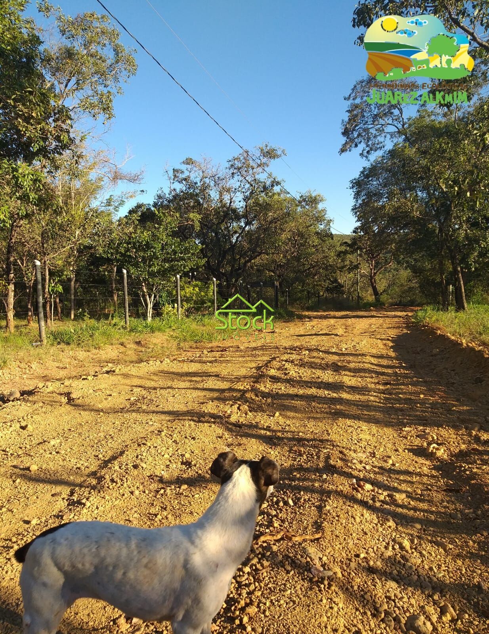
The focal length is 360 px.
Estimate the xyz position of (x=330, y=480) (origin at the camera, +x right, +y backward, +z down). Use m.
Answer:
(0.66, -2.75, 1.26)

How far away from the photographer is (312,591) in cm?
179

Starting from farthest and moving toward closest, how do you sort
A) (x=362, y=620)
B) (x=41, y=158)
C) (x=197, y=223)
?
(x=197, y=223) → (x=41, y=158) → (x=362, y=620)

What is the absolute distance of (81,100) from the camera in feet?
35.9

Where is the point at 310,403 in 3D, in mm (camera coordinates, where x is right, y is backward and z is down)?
(828, -4504, 1088)

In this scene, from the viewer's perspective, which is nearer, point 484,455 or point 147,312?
point 484,455

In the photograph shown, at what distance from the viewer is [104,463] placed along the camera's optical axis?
307cm

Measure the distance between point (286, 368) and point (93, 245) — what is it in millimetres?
9917

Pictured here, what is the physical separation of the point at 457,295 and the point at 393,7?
10938 mm

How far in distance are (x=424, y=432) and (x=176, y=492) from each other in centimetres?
255

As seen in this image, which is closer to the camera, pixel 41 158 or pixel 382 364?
pixel 382 364

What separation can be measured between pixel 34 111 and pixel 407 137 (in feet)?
45.3

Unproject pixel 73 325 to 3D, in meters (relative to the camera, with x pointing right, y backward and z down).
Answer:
(-5.21, -10.85, 0.25)

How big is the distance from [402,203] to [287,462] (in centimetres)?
1285

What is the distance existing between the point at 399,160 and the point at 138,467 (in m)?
15.0

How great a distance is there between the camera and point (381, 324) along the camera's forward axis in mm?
13227

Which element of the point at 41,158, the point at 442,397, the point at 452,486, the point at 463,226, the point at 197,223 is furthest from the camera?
the point at 197,223

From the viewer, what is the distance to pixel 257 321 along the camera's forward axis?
15.1 metres

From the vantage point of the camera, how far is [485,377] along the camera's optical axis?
17.2 ft

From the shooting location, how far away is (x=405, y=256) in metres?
18.9

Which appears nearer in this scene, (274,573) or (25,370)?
(274,573)

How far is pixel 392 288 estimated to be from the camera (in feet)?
120

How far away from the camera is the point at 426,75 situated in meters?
7.85
